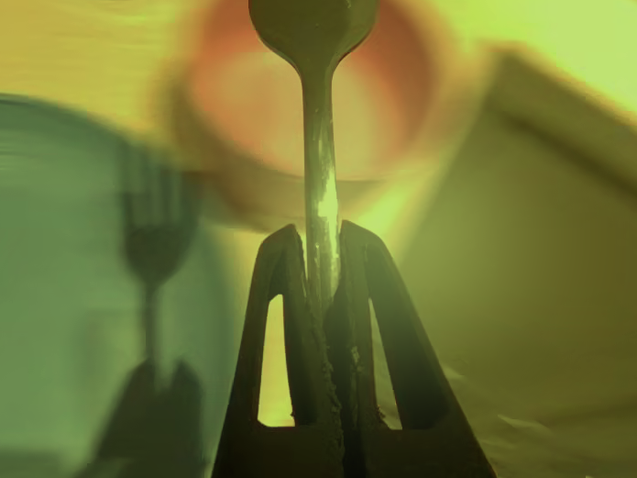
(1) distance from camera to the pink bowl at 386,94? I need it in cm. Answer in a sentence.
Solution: Along the camera's viewing axis, the pink bowl at 386,94 is 29.5 cm out.
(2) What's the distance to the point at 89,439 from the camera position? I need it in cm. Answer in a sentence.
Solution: The photo places the point at 89,439 at a depth of 21.0 cm.
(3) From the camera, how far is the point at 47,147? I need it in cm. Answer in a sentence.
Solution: The point at 47,147 lies at roughly 24.6 cm from the camera.
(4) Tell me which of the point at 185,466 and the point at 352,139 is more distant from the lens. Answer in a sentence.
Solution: Seen from the camera, of the point at 185,466 and the point at 352,139 the further one is the point at 352,139.
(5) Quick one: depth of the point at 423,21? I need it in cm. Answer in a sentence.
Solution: From where the picture was taken, the point at 423,21 is about 27.4 cm away.
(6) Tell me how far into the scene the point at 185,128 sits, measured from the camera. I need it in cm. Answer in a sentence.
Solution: The photo places the point at 185,128 at a depth of 27.8 cm.
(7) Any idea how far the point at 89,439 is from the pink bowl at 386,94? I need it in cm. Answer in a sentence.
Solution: The direct distance between the point at 89,439 and the pink bowl at 386,94 works out to 20.3 cm.
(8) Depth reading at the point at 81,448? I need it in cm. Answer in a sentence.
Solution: Seen from the camera, the point at 81,448 lies at a depth of 20.9 cm.
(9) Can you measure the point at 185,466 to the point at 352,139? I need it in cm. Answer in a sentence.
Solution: Taking depth into account, the point at 185,466 and the point at 352,139 are 16.6 cm apart.
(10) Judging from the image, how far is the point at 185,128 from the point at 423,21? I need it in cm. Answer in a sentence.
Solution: The direct distance between the point at 185,128 and the point at 423,21 works out to 11.7 cm.
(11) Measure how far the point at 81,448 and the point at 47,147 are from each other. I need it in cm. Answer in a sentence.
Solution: The actual distance between the point at 81,448 and the point at 47,147 is close to 12.5 cm.
